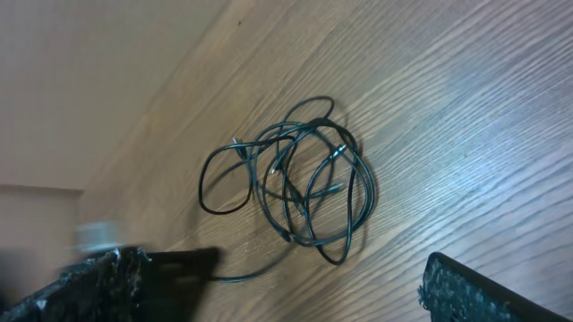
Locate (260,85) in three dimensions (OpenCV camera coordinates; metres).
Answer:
(-0.040, -0.128, 0.502)

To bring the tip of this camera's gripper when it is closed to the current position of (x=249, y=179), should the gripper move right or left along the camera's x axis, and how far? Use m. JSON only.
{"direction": "left", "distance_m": 0.058}

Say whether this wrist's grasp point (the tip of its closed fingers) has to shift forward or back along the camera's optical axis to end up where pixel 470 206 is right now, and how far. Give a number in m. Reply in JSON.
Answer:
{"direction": "forward", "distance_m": 0.196}

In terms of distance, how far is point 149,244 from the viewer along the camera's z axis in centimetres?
66.7

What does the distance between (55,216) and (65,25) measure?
683mm

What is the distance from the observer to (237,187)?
50.5 centimetres

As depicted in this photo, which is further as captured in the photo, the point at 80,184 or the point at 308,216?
the point at 80,184

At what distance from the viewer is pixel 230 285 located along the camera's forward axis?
0.485 meters

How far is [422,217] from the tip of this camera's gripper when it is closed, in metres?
0.270

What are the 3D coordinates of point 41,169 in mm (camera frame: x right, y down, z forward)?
(-695, 28, 826)

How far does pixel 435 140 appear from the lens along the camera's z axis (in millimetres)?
318

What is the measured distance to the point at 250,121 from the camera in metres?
0.507

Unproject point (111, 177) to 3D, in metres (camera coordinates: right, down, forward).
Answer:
(-0.505, 0.053, 0.846)

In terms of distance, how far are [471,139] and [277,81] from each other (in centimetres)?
29.4

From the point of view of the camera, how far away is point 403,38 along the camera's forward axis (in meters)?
0.355

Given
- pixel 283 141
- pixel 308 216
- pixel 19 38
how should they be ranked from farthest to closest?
1. pixel 19 38
2. pixel 283 141
3. pixel 308 216

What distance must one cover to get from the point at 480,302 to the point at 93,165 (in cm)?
103.2

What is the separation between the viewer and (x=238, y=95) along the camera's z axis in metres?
0.535

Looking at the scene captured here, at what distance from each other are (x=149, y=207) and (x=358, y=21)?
593 millimetres

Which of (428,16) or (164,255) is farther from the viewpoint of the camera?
(428,16)

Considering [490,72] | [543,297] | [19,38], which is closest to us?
[543,297]

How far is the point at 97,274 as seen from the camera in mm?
74

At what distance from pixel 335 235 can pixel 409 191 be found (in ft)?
0.361

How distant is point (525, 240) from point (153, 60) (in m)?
0.712

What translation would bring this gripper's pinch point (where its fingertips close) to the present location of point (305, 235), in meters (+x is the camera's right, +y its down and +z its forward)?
(0.031, 0.072, 0.312)

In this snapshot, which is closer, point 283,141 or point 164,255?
point 164,255

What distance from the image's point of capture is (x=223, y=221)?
0.517 meters
